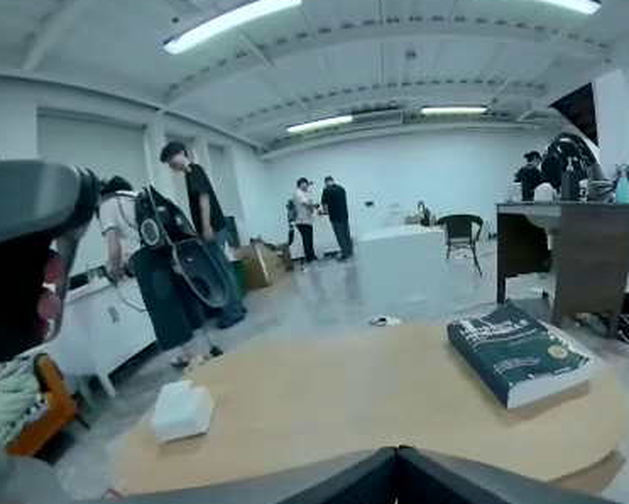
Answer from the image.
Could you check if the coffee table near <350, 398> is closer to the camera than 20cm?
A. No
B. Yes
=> A
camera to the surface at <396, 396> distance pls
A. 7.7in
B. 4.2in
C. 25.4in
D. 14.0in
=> D
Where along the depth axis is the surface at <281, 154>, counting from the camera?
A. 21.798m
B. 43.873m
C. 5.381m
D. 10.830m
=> C
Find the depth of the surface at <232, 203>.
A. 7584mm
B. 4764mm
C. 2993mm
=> B
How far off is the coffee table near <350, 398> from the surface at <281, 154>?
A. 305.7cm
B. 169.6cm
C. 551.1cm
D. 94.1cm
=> C
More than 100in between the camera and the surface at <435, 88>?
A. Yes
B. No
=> A
